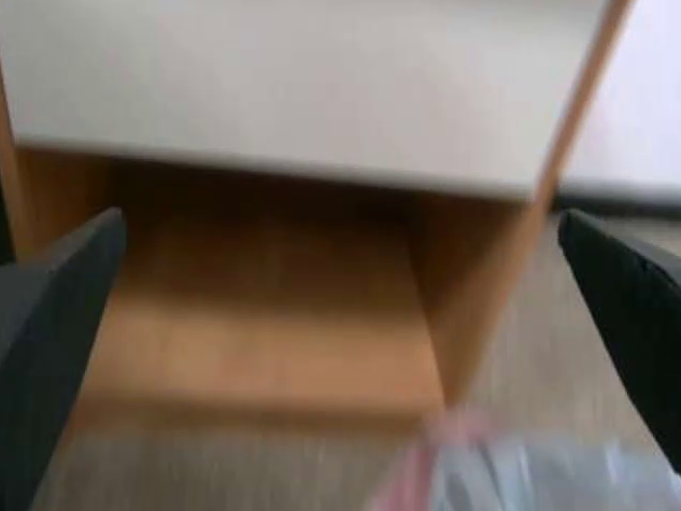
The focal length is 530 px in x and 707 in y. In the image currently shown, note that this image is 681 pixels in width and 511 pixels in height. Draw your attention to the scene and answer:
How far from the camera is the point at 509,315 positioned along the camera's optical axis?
2.401 feet

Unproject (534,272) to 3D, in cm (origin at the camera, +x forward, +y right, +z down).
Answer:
(78.5, 27.5, 1.7)

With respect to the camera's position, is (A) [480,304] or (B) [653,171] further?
(B) [653,171]

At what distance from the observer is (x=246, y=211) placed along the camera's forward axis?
2.124 ft

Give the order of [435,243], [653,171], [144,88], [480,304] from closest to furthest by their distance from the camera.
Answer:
[144,88] → [480,304] → [435,243] → [653,171]

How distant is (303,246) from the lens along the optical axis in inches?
24.98

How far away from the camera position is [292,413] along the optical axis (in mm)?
527

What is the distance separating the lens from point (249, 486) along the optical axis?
0.528 meters

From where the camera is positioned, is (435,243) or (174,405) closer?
(174,405)

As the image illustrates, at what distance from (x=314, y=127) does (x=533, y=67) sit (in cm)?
14.1

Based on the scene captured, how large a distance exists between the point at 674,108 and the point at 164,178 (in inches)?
27.97

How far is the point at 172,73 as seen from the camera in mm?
308

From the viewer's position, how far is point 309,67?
318 millimetres

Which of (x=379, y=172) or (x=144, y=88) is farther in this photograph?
(x=379, y=172)

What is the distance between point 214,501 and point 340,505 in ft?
0.412

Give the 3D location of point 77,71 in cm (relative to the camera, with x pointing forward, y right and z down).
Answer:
(30.1, -16.0, -8.4)

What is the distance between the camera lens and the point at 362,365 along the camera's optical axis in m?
0.560

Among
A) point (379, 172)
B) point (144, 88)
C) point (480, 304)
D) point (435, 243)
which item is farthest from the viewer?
point (435, 243)

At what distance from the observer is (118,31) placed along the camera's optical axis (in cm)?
29.0

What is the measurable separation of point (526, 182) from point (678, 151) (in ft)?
1.857

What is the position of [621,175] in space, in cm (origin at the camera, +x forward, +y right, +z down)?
(82.6, 42.1, -9.2)

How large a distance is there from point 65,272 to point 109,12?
234mm
